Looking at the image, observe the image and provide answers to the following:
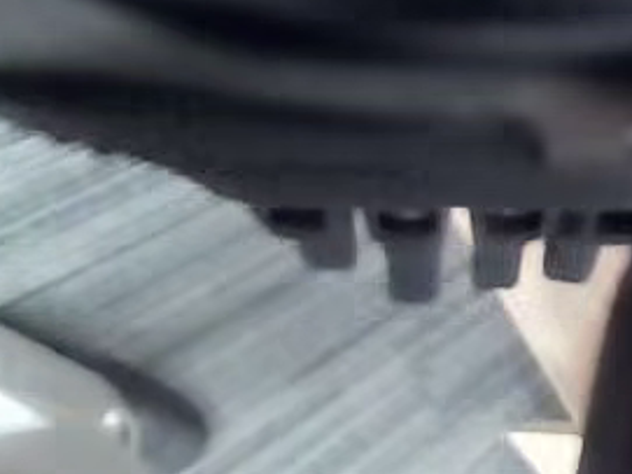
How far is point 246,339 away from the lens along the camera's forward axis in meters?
0.61

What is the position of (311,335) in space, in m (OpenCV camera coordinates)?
(-0.004, 0.090, 0.627)

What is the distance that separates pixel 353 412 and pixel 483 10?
59.7cm

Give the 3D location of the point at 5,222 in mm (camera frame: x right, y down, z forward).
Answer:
(-231, -5, 595)

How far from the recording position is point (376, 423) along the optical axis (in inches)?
24.40

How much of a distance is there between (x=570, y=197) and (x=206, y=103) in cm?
3.5

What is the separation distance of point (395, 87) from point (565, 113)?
1.4 cm

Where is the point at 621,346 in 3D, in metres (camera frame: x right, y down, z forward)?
(0.028, 0.010, 0.058)

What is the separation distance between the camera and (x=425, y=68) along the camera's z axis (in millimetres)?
51

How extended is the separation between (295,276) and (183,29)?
0.59 meters

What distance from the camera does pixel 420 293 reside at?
15.2cm

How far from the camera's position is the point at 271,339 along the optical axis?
61.7cm

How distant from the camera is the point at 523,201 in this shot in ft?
0.23

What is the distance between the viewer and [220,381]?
0.60 metres

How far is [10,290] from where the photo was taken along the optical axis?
583mm

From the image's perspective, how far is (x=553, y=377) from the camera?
66.5cm
